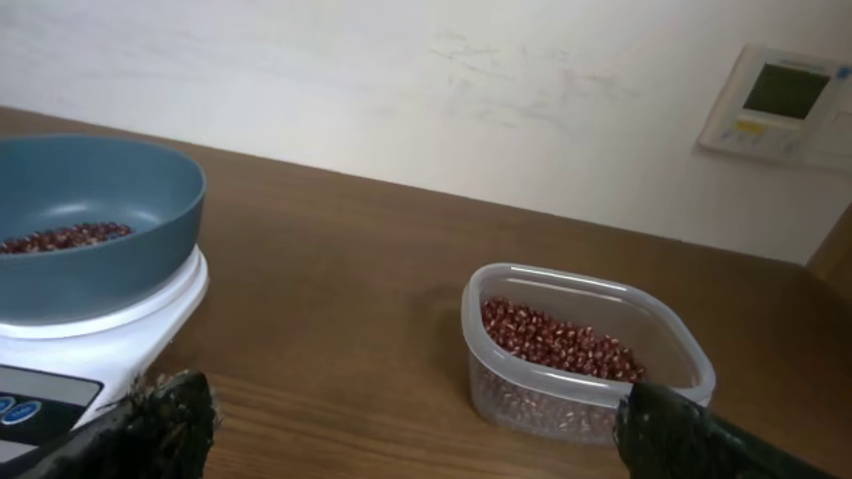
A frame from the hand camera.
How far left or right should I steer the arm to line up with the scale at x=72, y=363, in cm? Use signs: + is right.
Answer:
-20.7
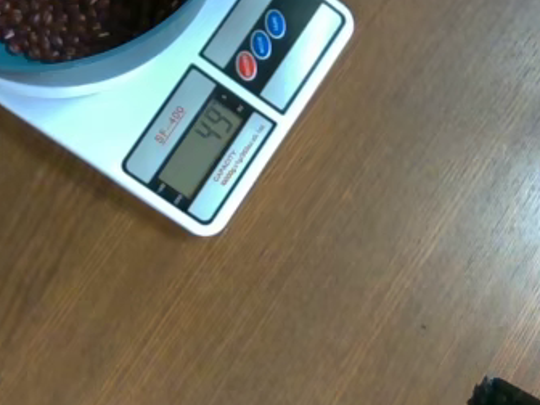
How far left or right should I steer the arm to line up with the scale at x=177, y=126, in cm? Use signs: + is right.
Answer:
-3.0
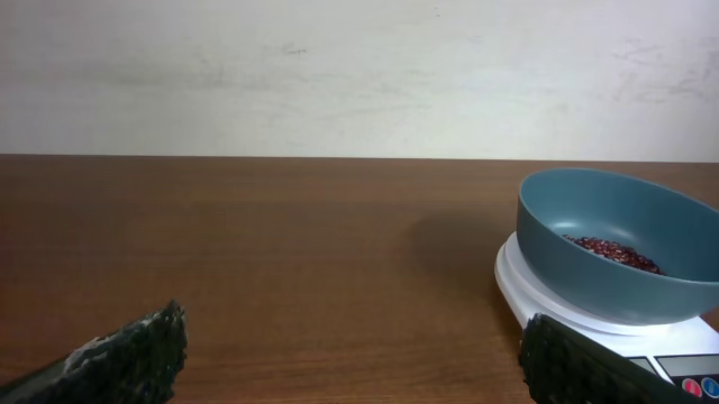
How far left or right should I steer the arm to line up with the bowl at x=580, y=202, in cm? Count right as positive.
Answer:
22.6
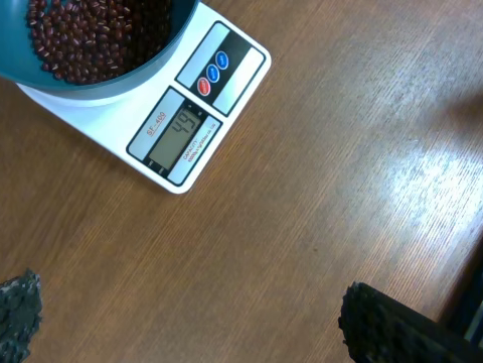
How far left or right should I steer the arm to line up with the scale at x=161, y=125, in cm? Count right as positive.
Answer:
-3.0
